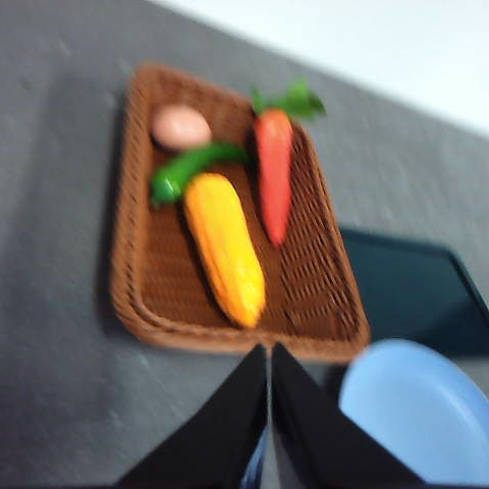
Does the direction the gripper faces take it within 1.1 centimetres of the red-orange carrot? nope
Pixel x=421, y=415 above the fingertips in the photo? Nope.
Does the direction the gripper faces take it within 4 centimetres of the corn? nope
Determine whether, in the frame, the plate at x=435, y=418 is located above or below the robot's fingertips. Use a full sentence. The plate at x=435, y=418 appears below the robot's fingertips in the frame.
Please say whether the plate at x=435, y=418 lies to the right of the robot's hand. yep
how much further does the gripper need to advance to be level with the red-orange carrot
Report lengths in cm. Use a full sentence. Counting only the direction the gripper points, the red-orange carrot is ahead of the jaw tips by 34.4 centimetres.
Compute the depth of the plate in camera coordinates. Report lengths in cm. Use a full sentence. The plate sits 42.7 centimetres from the camera.
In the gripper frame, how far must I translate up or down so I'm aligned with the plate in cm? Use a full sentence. In the gripper frame, the vertical correction needed to align with the plate is 22.8 centimetres down.
